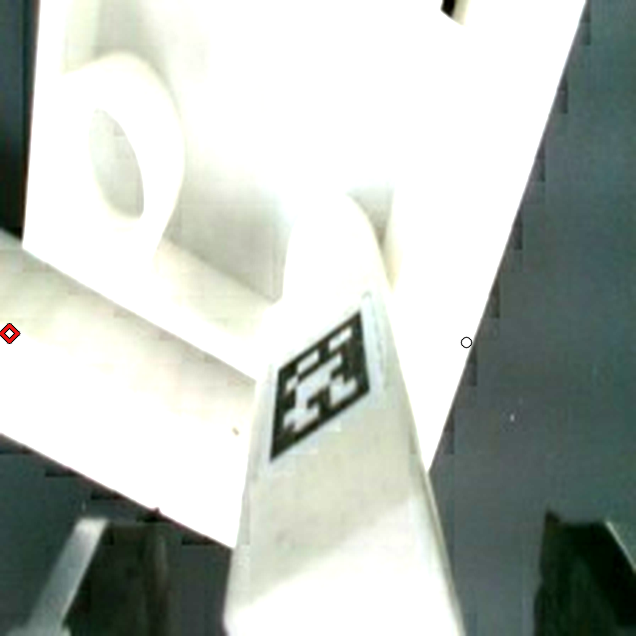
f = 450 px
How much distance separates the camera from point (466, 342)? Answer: 13.1 cm
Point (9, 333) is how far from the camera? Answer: 13.0 cm
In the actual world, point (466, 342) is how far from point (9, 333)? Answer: 13.2 cm
